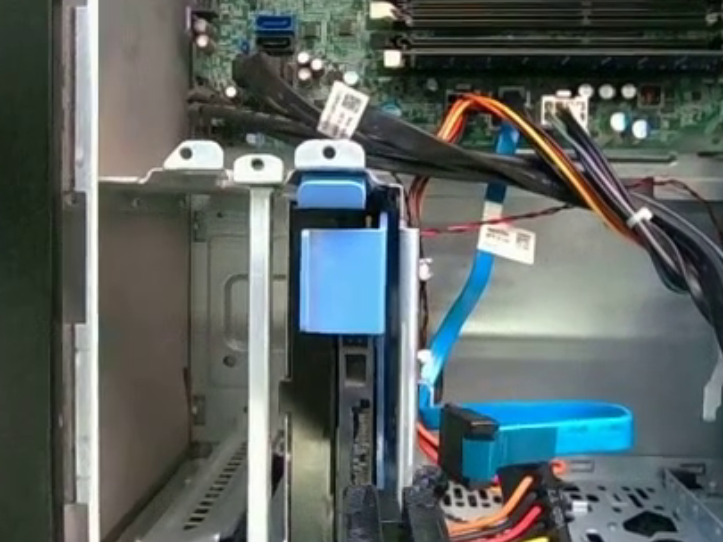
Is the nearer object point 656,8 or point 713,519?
point 713,519

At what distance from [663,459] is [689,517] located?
47 millimetres

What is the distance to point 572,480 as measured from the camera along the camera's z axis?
326 millimetres

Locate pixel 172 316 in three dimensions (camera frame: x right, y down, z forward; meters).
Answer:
(-0.082, 0.020, 0.306)

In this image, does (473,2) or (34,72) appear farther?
(473,2)

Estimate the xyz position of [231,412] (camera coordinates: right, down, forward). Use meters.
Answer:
(-0.062, 0.067, 0.338)

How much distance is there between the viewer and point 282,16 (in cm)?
30.1

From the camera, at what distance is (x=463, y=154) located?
250mm

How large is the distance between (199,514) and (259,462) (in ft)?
0.241

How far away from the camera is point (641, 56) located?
0.904 ft

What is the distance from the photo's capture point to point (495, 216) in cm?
27.1

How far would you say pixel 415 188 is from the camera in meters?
0.262

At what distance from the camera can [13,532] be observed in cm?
16.8

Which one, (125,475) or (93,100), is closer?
(93,100)

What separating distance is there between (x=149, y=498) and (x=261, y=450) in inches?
3.88

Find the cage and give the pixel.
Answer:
(225,334)

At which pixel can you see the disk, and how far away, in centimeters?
(343, 387), 18.4 centimeters

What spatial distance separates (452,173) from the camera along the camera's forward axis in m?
0.258

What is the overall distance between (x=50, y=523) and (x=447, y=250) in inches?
8.24
